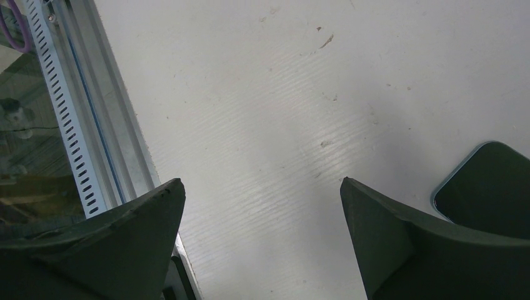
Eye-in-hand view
### what depth is the phone at
about 21.3 centimeters

### Which way, and how far, should the hand shift sideways to be centered on the phone?
right 17.3 centimeters

